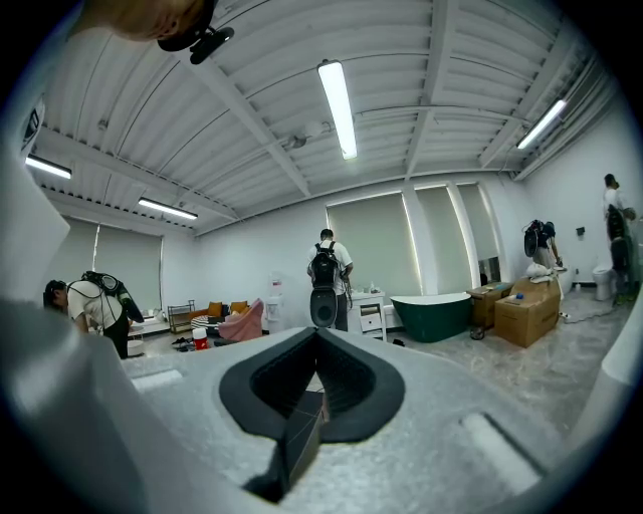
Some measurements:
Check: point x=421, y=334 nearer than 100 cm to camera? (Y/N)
N
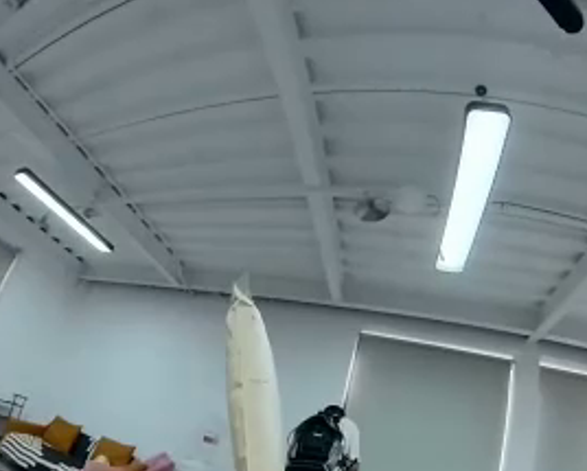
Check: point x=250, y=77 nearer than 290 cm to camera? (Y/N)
Y
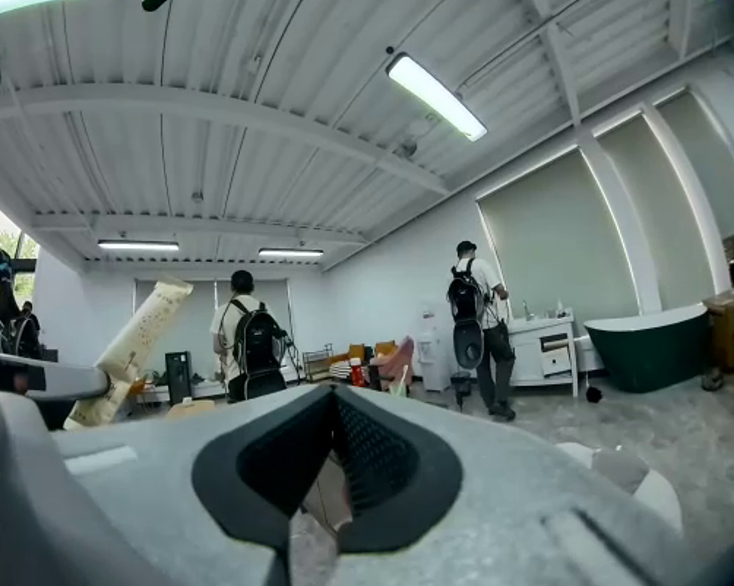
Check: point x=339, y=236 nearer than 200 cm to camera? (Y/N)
N
